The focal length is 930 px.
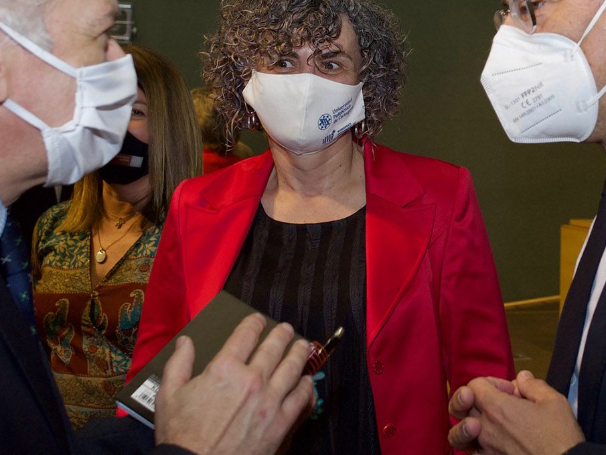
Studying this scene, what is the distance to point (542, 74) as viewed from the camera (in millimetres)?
1429

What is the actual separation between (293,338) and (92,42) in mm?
449

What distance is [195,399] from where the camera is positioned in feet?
3.51

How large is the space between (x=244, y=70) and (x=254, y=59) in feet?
0.23

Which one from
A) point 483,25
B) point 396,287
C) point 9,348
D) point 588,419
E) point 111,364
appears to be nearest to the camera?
point 9,348

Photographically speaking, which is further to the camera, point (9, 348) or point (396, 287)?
point (396, 287)

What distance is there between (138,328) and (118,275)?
0.21 meters

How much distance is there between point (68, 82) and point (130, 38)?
5481mm

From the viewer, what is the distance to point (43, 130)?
113 cm

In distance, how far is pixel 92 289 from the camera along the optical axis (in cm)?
240

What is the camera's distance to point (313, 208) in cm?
207

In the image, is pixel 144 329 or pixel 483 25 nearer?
pixel 144 329

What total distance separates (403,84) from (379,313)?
67 centimetres

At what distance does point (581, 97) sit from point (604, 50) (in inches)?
3.1

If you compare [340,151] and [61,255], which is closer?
[340,151]

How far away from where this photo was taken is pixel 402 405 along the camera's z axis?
183 cm

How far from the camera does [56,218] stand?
2689 millimetres

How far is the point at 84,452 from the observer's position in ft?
4.16

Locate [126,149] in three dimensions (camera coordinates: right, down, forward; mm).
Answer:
(-474, -210, 2506)

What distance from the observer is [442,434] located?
1849 millimetres

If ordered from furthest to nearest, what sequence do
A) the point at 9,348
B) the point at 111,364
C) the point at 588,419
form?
the point at 111,364, the point at 588,419, the point at 9,348

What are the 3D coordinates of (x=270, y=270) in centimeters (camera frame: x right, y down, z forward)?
(-7, 9, 199)

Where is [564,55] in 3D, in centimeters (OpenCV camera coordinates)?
(40, -26, 139)
